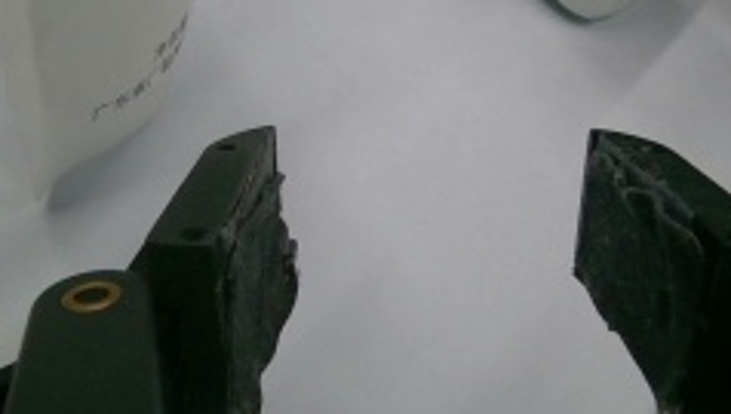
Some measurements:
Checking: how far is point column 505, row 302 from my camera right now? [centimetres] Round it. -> About 19 cm
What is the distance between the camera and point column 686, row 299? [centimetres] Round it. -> About 8 cm
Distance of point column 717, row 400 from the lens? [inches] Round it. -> About 3 in
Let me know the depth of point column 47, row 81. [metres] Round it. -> About 0.13 m
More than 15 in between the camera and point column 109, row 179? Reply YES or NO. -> NO
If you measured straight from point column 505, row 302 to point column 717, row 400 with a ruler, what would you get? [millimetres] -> About 112 mm
